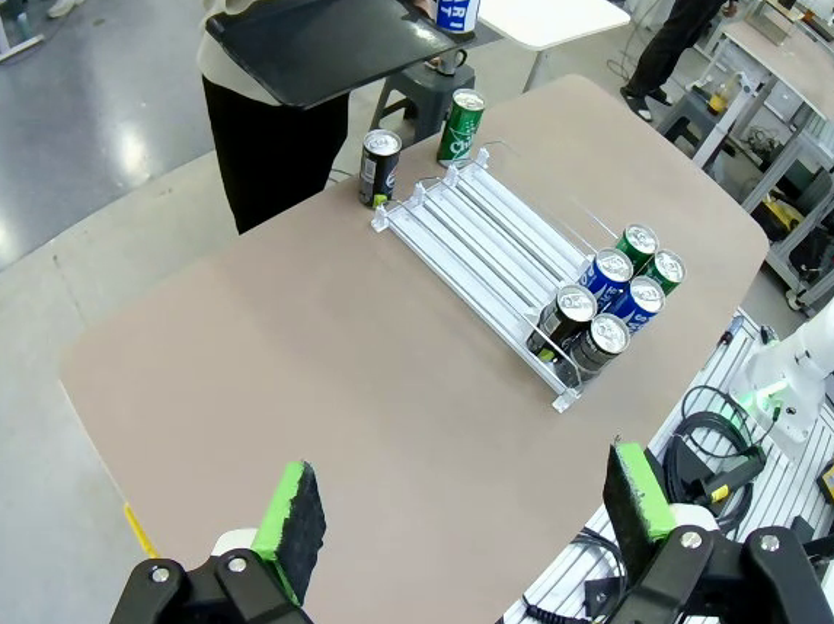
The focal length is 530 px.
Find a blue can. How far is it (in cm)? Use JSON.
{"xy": [607, 275], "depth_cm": 61.9}
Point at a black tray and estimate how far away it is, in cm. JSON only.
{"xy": [316, 42], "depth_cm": 73.2}
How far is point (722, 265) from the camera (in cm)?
88.4
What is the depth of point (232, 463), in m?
0.557
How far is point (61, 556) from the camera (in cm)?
111.1
